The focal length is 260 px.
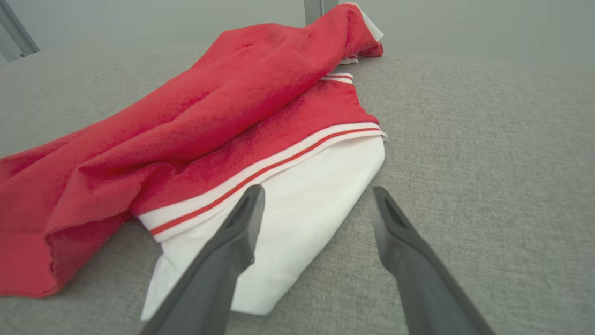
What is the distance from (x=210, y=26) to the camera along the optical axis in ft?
2.228

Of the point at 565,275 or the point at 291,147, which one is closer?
the point at 565,275

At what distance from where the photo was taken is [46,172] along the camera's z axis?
16.5cm

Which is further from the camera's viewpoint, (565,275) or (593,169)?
(593,169)

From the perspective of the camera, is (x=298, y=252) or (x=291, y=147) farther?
(x=291, y=147)

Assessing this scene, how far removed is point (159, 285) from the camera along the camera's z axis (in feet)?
0.435

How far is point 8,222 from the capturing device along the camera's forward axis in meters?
0.157

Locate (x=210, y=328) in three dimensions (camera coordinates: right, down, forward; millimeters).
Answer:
(-21, 39, 63)

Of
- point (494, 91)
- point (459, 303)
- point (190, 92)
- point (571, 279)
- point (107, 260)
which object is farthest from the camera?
point (494, 91)

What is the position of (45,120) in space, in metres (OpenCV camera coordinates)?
(-0.252, -0.047, 0.262)

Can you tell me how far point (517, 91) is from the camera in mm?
235

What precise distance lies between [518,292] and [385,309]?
0.064 meters

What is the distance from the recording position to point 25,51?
0.895 metres

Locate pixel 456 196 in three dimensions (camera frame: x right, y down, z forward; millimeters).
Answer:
(95, 18, 155)

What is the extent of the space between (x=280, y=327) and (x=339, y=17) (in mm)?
278

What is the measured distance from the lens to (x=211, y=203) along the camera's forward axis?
16.0 centimetres

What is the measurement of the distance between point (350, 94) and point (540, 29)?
1.784 ft

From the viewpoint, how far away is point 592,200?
0.146m

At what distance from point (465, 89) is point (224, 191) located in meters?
0.231

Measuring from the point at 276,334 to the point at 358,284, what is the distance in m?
0.044

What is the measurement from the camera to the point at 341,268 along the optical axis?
0.133m

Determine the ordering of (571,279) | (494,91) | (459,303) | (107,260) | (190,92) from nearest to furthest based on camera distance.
(459,303) < (571,279) < (107,260) < (190,92) < (494,91)

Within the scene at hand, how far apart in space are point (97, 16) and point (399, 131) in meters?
0.942
